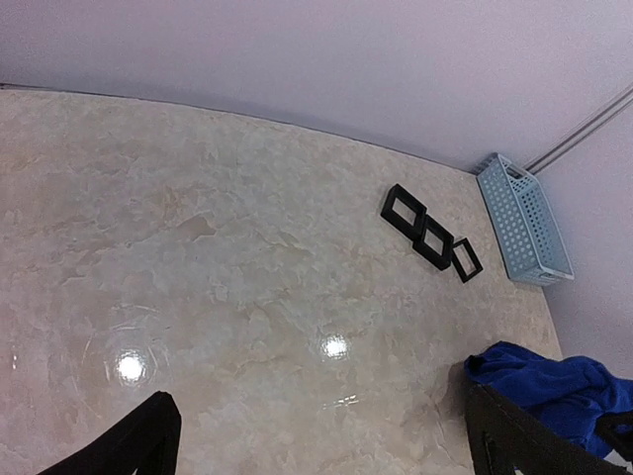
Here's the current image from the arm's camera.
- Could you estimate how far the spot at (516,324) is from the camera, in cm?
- About 58.9 centimetres.
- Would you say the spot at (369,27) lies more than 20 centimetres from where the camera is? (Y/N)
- Y.
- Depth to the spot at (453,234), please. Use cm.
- About 60.8 centimetres.
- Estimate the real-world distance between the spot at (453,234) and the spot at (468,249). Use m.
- About 0.042 metres.
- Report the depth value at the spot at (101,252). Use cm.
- About 30.2 centimetres.
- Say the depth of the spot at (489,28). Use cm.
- About 40.9 centimetres.
